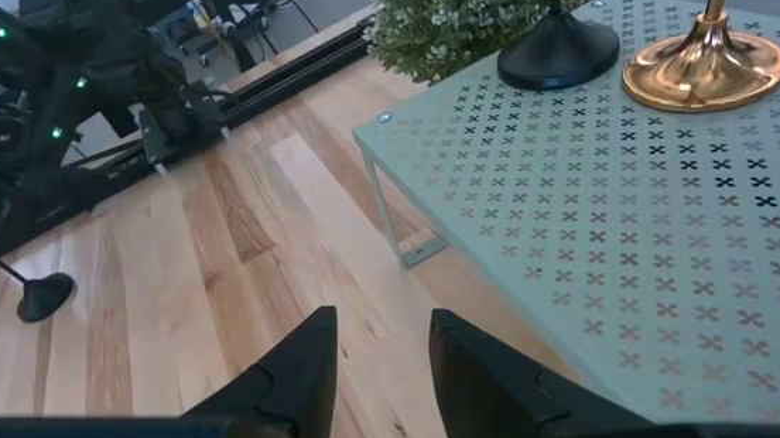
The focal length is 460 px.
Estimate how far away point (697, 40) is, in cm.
21.9
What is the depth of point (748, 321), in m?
0.146
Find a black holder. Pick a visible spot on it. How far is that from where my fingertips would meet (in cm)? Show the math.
Where the fingertips would meet: at (385, 327), depth ≈ 10.9 cm
Black holder: at (564, 52), depth ≈ 26.0 cm
Ahead = object depth - fingertip depth = 26.0 - 10.9 = 15.1 cm
Right of the fingertips ≈ 11.7 cm
Down from the fingertips ≈ -13.0 cm
Distance = √(ahead² + right² + down²) = √(15.1² + 11.7² + (-13.0)²) = 23.1 cm
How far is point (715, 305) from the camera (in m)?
0.153
